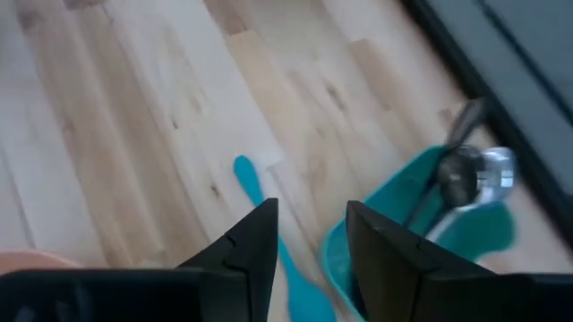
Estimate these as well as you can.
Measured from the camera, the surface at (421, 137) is 0.315 metres away.
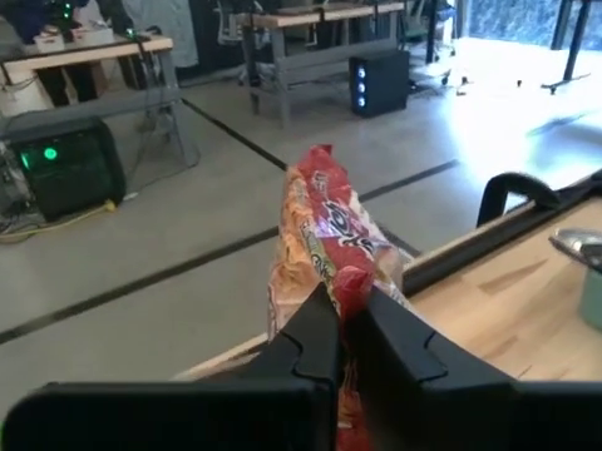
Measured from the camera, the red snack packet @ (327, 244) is 0.102 metres away.
